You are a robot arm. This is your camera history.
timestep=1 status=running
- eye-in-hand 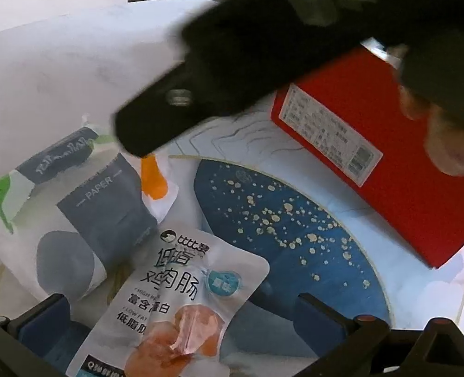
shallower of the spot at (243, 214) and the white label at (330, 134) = spot at (243, 214)
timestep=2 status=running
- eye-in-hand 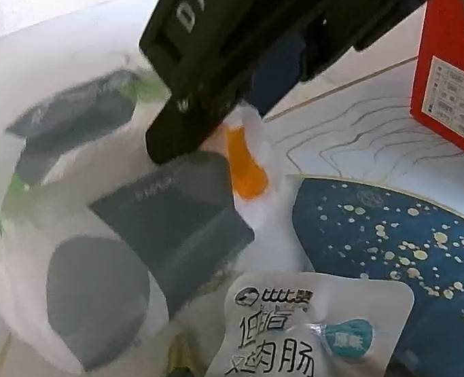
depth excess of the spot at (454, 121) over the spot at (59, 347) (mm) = 159
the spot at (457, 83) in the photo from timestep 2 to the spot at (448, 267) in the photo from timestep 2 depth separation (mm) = 55
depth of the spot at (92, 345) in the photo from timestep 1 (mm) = 144
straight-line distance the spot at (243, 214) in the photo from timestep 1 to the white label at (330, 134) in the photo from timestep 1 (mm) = 111
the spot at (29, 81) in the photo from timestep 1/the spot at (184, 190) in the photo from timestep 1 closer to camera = spot at (184, 190) in the photo from timestep 1
